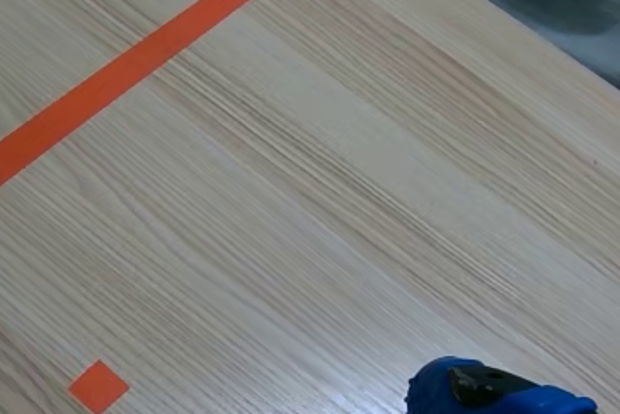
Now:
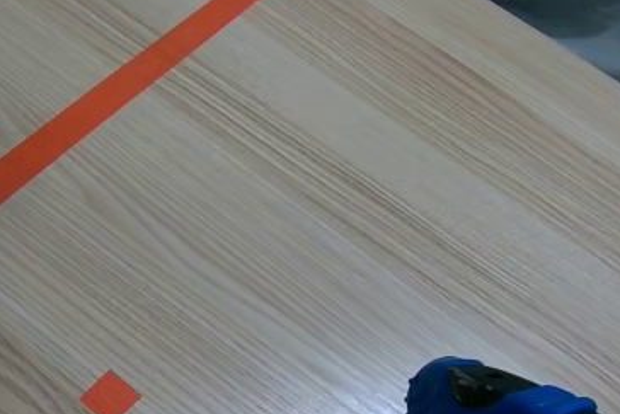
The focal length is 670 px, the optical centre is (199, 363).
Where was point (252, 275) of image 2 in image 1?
[244, 269]
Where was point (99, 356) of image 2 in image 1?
[88, 347]
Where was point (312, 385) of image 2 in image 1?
[300, 381]
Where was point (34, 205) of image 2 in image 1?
[28, 193]
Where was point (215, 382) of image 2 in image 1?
[204, 375]
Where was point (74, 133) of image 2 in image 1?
[69, 122]
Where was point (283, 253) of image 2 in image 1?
[276, 248]
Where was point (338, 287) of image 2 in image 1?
[329, 283]
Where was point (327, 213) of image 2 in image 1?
[321, 210]
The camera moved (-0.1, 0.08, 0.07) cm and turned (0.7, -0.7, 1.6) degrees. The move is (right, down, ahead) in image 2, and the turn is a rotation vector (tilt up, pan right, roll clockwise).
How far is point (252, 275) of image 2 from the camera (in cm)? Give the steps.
Match in image 1: (244, 269)
Lens distortion: small
With the camera's turn undone = (244, 269) rotated by (-0.7, 0.7, -1.6) degrees = (250, 276)
Parallax in x = 250 − 252 = -2 px, too small to triangulate
Depth by eye ≈ 34.4 cm
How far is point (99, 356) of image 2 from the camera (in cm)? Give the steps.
Match in image 1: (88, 347)
Lens distortion: small
With the camera's turn undone = (88, 347) rotated by (-0.7, 0.7, -1.6) degrees = (96, 358)
Parallax in x = 96 − 99 = -3 px, too small to triangulate
Depth by eye ≈ 31.2 cm
